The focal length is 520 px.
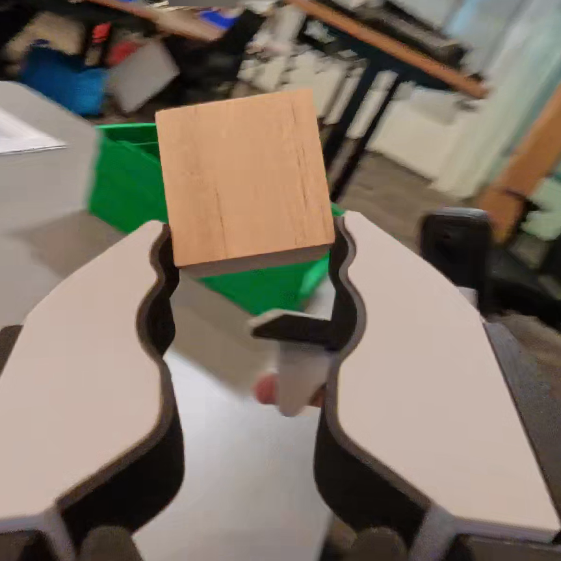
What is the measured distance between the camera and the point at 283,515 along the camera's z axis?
0.37 metres

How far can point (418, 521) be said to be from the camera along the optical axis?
0.07 meters

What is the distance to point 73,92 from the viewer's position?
115.10 inches

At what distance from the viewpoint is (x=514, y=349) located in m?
0.09

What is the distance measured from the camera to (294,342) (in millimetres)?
295

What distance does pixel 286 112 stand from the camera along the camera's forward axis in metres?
0.12

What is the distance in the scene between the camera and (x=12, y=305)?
41.7 centimetres

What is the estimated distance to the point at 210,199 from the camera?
12.2 centimetres

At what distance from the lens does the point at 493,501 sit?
0.217 feet
